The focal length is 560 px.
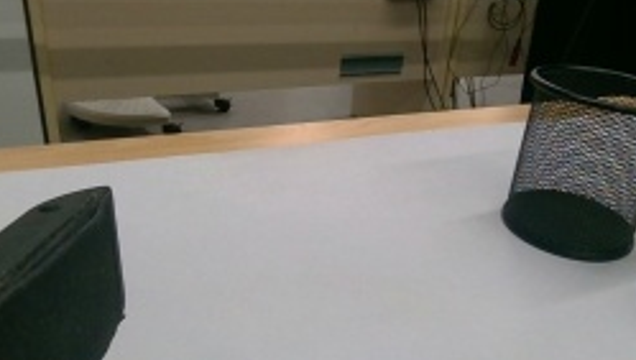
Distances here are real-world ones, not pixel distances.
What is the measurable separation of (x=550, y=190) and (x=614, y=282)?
6.2 centimetres

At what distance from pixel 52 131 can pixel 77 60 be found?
186mm

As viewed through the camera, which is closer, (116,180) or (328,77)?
(116,180)

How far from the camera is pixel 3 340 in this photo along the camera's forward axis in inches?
2.45

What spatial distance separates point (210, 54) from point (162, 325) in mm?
1288

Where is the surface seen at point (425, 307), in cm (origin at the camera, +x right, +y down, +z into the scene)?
(5.5, 6.5, 28.3)

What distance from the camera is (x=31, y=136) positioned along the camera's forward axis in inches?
52.57

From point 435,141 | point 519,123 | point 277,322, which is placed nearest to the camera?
point 277,322

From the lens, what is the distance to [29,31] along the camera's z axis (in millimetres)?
1248

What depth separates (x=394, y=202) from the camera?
0.384 meters

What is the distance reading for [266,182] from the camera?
398 millimetres

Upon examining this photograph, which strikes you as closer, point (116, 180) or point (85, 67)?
point (116, 180)

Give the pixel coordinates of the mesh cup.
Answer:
(596, 167)

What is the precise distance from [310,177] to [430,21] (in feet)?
4.493

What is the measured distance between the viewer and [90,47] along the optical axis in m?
1.337

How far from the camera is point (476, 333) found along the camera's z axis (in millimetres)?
267

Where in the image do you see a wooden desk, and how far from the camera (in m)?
(226, 8), 1.417 m

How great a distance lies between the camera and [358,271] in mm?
307

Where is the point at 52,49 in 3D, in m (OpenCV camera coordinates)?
(-0.627, -0.308, 1.303)
